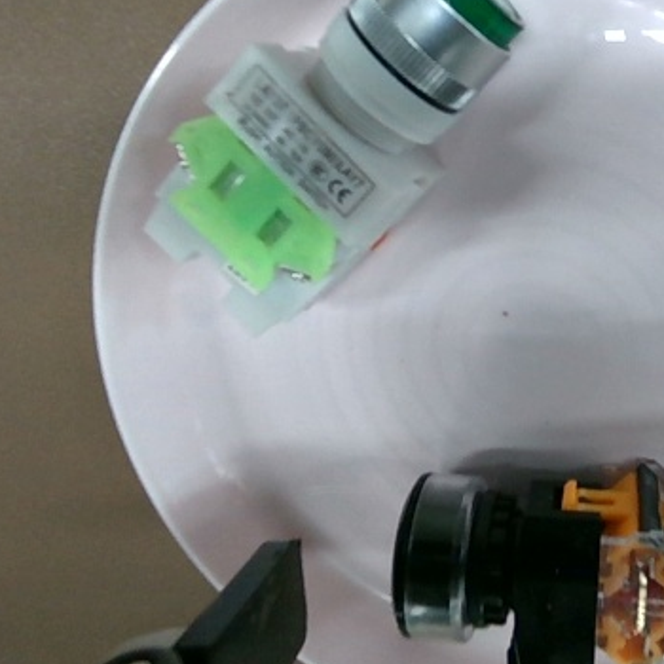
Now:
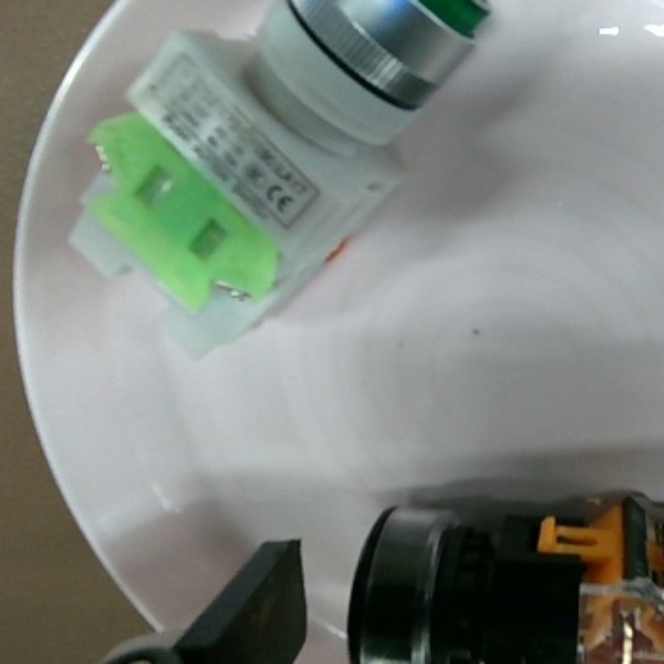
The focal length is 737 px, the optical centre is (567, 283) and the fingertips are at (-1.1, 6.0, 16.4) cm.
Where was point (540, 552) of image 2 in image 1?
[564, 510]
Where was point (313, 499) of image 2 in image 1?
[354, 468]
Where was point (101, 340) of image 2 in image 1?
[167, 320]
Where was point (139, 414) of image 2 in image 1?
[199, 388]
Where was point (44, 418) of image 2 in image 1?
[116, 390]
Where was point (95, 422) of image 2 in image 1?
[161, 394]
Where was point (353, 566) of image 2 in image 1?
[395, 526]
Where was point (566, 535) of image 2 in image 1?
[586, 496]
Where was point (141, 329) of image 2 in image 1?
[202, 310]
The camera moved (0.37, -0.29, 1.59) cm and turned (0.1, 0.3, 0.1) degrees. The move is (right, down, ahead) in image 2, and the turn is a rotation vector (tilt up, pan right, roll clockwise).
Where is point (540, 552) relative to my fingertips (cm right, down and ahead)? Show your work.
In image 1: (564, 510)
Lens distortion: small
With the camera's turn undone = (564, 510) rotated by (-0.1, -0.3, -0.1) degrees = (561, 511)
Disparity in y = 511 − 552 = -41 px
Pixels from centre = 511 − 283 = 228 px
Depth = (focal length × move down − pixels from centre × move ahead) ÷ disparity = (737 × (-0.29) − 228 × 1.59) ÷ (-41) = (-213.73 − 362.52) ÷ (-41) = -576.25 ÷ (-41) = 14.1 cm
Right of the camera = (x − centre x) × depth ÷ focal length = (540 − 567) × 14.1 ÷ 737 = -0.5 cm
Down from the camera = (y − centre y) × depth ÷ focal length = (552 − 283) × 14.1 ÷ 737 = 5.1 cm
From the fingertips = (right, down, depth) − fingertips = (-0.5, 5.1, 14.1) − (-1.1, 6.0, 16.4) = (0.6, -0.9, -2.3) cm
Between the fingers? maybe
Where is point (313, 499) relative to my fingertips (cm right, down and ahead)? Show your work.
In image 1: (354, 468)
Lens distortion: small
With the camera's turn undone = (354, 468) rotated by (-0.1, -0.3, -0.1) degrees = (350, 470)
Disparity in x = 350 − 313 = 37 px
Pixels from centre = 350 − 567 = -217 px
Depth = (focal length × move right − pixels from centre × move ahead) ÷ disparity = (737 × 0.37 − (-217) × 1.59) ÷ 37 = (272.69 − (-345.03)) ÷ 37 = 617.72 ÷ 37 = 16.7 cm
Right of the camera = (x − centre x) × depth ÷ focal length = (313 − 567) × 16.7 ÷ 737 = -5.8 cm
Down from the camera = (y − centre y) × depth ÷ focal length = (499 − 283) × 16.7 ÷ 737 = 4.9 cm
From the fingertips = (right, down, depth) − fingertips = (-5.8, 4.9, 16.7) − (-1.1, 6.0, 16.4) = (-4.7, -1.1, 0.3) cm
Between the fingers? maybe
